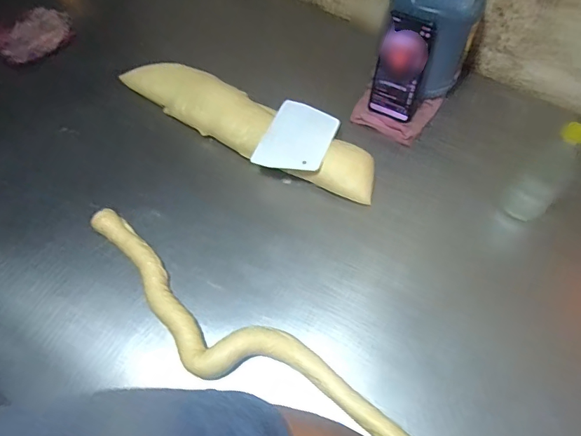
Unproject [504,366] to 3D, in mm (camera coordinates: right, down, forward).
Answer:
(280, 194, 569)

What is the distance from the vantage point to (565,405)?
0.548 m

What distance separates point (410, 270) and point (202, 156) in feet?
1.260

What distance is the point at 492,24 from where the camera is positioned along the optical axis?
29.30 inches

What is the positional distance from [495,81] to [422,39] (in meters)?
0.228

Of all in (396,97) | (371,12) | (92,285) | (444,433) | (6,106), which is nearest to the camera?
(444,433)

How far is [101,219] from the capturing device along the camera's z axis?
0.665 m

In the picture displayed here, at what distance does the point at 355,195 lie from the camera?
2.218 ft

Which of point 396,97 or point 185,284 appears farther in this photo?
point 396,97

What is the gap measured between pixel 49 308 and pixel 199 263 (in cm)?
21.6

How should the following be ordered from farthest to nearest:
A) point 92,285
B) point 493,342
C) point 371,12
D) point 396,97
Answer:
point 371,12 > point 396,97 > point 92,285 > point 493,342

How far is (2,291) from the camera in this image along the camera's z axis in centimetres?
67.1

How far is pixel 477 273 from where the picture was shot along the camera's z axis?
2.113 ft

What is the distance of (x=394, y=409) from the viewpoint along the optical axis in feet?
1.827

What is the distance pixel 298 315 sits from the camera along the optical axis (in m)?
0.613

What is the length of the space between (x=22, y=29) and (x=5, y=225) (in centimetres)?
41.3

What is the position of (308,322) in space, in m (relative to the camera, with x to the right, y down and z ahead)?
(0.025, 0.144, 0.610)

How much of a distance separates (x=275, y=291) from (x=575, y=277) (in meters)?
0.458

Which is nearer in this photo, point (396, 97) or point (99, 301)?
point (99, 301)

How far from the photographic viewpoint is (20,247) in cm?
70.3

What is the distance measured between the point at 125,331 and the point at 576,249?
0.677 metres

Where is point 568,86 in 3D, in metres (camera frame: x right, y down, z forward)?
(0.475, -0.224, 0.736)
